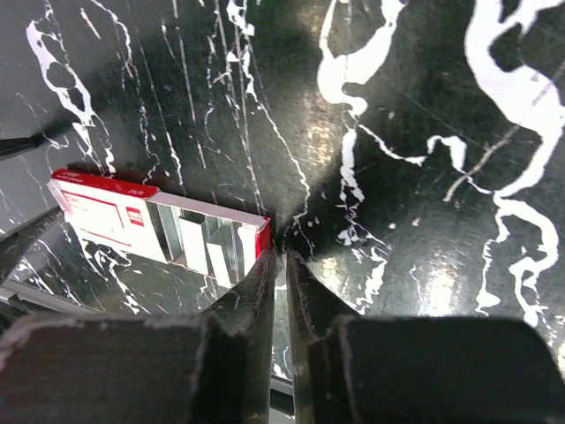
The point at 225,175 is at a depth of 141 millimeters.
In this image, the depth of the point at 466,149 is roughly 98 millimeters.
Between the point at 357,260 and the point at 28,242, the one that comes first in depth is the point at 357,260.
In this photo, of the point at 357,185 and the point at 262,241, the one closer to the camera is the point at 357,185.
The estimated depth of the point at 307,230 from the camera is 140 millimeters.
